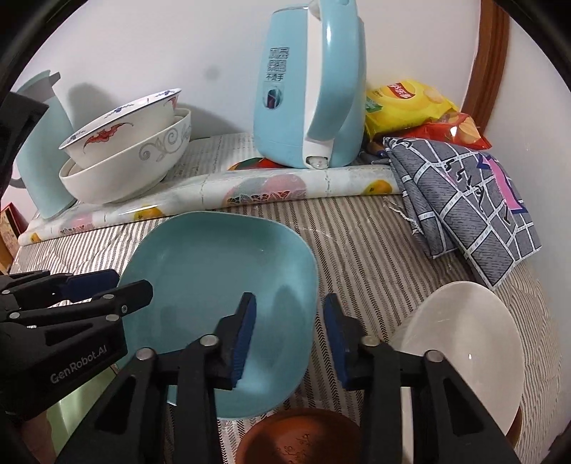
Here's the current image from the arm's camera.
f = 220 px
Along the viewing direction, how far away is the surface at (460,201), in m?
That's 0.152 m.

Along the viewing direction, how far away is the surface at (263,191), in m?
That's 0.202 m.

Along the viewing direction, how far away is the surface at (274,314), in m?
That's 0.146 m.

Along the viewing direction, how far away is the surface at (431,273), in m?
That's 0.178 m.

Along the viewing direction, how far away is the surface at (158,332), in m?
That's 0.130 m.

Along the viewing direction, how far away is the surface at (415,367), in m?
That's 0.062 m.

